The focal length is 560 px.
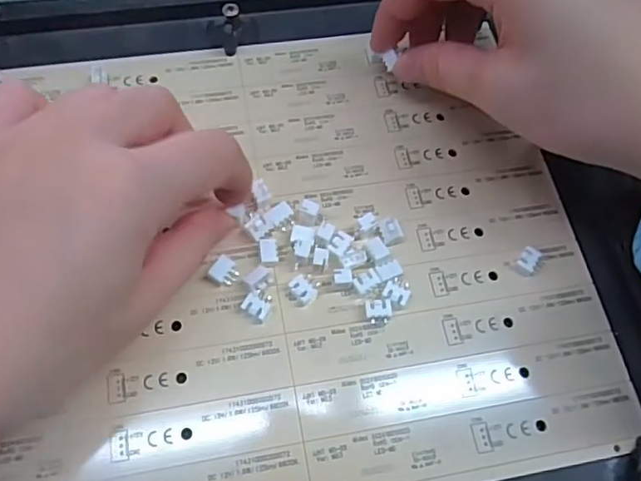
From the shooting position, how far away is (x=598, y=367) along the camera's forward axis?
22.6cm

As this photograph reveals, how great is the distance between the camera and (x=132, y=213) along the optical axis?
15.7cm

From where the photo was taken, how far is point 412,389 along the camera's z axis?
216mm

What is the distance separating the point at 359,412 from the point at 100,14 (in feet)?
0.723

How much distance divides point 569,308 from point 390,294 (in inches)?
2.97

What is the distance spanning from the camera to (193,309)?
21.9 cm

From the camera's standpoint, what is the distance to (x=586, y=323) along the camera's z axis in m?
0.233

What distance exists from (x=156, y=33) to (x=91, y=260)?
0.538 feet

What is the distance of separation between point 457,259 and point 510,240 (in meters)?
0.025

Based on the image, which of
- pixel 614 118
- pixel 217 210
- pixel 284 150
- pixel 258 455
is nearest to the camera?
pixel 614 118

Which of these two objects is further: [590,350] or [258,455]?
[590,350]

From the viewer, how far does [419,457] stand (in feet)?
0.679

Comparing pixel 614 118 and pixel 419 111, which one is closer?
pixel 614 118

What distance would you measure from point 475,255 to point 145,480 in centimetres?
15.6

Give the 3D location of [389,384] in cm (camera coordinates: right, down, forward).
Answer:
(2.6, 5.5, 21.6)

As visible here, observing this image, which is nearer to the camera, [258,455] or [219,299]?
[258,455]

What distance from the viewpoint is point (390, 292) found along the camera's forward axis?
0.224 meters

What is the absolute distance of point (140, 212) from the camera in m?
0.160

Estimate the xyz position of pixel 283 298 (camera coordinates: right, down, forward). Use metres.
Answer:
(-0.015, 0.023, 0.225)

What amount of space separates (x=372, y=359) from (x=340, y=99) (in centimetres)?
12.3

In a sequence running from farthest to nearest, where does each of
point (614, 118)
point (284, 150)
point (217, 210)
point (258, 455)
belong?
point (284, 150) → point (217, 210) → point (258, 455) → point (614, 118)

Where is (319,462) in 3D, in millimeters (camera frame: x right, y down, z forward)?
(0, 80, 203)

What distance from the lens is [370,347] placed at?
221 mm
